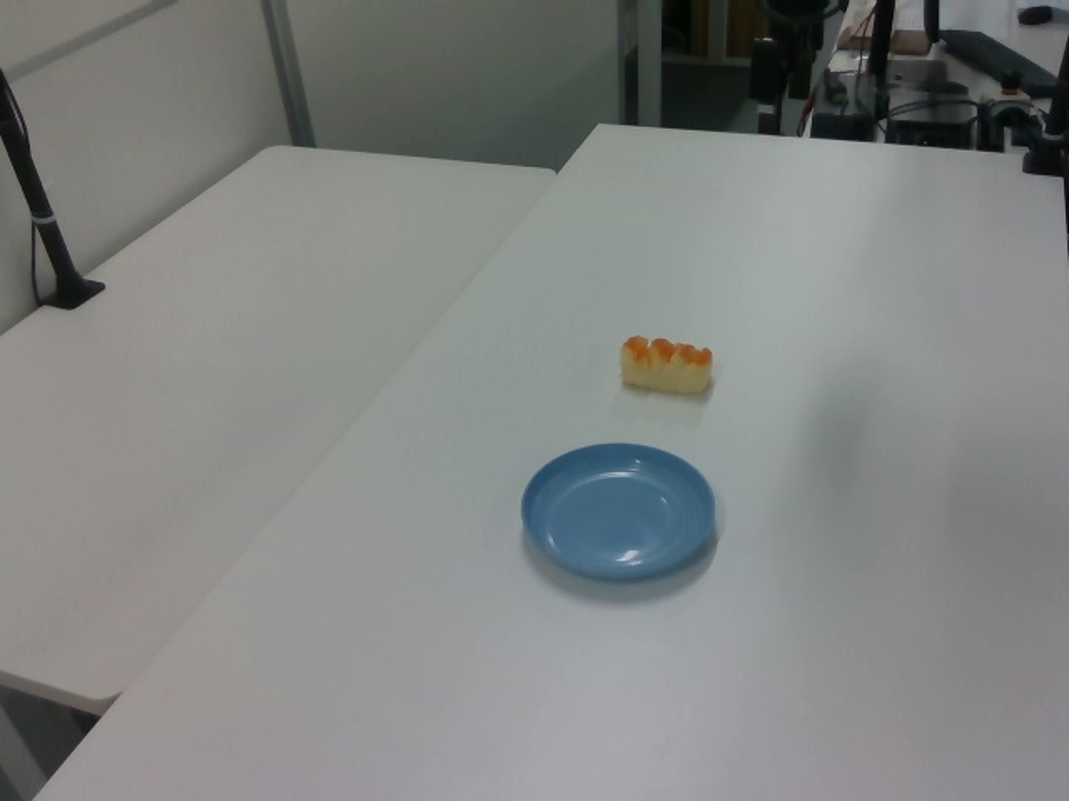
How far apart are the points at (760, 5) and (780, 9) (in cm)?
2.3
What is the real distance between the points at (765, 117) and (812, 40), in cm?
9.6
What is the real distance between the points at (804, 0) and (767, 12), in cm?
3.6
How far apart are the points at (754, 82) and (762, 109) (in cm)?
3.8
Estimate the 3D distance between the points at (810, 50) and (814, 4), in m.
0.084
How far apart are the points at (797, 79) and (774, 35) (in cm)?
11.1
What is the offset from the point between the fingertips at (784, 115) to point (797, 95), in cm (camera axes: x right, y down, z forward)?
2.1, -2.9, 2.6
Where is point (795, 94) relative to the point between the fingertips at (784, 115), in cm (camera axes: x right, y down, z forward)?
1.9, -3.1, 2.6
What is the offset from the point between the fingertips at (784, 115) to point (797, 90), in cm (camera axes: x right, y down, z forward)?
2.0, -3.3, 2.2
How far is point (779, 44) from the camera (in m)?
0.970
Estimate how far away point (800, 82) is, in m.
1.096
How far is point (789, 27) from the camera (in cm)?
99.0
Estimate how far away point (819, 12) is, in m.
0.982
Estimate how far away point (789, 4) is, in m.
0.972
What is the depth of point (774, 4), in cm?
97.9
